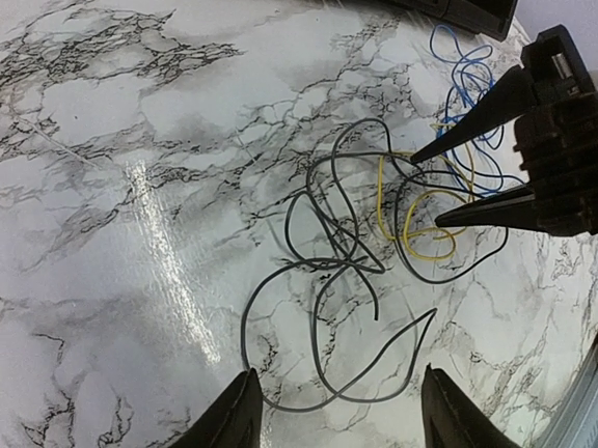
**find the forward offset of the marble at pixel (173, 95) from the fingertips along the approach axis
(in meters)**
0.121 m

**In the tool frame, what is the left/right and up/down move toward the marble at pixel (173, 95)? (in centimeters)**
Left by 9.3 cm and up by 7.0 cm

